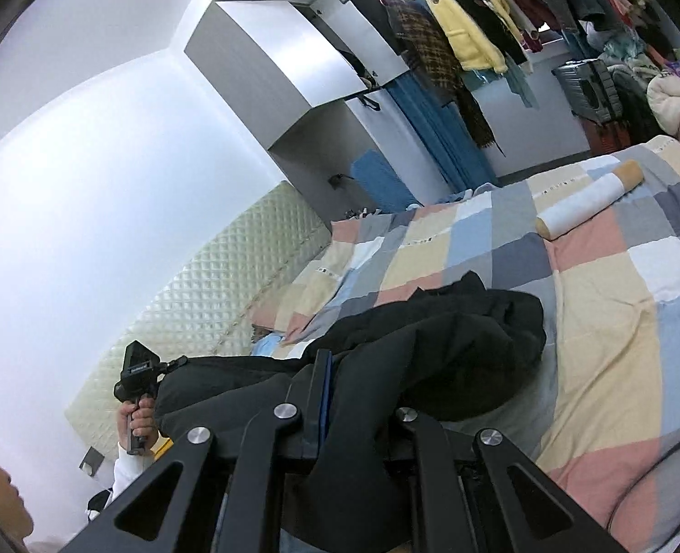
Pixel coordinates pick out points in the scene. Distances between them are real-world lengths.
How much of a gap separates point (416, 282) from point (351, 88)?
4.867ft

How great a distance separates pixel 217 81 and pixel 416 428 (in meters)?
2.006

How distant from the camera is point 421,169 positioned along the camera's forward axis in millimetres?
2021

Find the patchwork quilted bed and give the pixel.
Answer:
(598, 296)

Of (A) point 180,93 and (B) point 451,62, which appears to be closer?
(B) point 451,62

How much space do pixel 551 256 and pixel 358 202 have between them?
1.623m

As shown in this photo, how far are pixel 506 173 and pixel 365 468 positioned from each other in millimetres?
2692

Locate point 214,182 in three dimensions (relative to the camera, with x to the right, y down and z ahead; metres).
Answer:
(-0.709, -0.537, 1.424)

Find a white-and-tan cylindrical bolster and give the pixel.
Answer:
(588, 200)

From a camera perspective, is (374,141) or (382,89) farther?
(382,89)

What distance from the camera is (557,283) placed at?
472mm

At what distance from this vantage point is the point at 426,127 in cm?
205.8

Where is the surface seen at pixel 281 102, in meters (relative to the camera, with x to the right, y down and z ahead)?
(-0.328, -0.976, 1.333)

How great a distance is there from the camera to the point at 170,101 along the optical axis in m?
1.247

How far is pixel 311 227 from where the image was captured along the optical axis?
5.533 ft

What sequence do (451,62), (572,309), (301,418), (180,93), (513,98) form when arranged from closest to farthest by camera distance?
(301,418) → (572,309) → (451,62) → (180,93) → (513,98)

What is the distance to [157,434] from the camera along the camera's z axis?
1.233 ft

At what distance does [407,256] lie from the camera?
1024 mm

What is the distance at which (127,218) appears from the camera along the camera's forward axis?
1062 millimetres
